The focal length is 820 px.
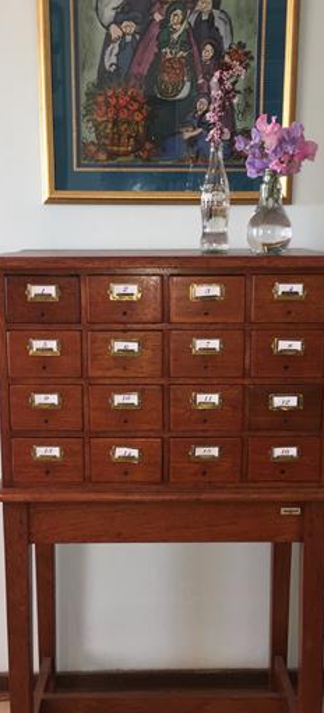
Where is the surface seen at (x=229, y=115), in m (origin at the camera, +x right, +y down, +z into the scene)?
(0.17, -0.60, 2.06)

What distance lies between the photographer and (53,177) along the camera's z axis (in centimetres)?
207

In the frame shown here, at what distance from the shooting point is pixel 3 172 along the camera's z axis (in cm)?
207

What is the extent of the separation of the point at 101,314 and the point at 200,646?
1.14 meters

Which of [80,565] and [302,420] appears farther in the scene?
[80,565]

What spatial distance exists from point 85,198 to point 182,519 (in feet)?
2.79

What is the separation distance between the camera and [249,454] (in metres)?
1.69

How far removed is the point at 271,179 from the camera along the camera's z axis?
181cm

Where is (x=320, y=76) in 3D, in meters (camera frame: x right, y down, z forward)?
(0.39, -0.69, 2.05)

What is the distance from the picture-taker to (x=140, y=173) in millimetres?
2080

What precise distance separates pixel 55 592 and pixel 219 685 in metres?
0.55

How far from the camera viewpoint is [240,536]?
5.72ft

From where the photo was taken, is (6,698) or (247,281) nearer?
(247,281)

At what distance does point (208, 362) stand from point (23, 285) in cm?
40

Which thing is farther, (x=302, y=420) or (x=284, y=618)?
(x=284, y=618)

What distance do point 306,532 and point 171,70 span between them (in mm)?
1146

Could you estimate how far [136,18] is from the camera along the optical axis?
6.60ft

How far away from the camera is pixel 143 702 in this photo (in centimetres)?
196

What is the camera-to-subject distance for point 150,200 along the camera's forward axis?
6.84 feet

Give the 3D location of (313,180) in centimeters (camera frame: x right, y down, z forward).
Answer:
(38, -44, 209)

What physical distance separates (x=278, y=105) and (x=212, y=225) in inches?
16.6
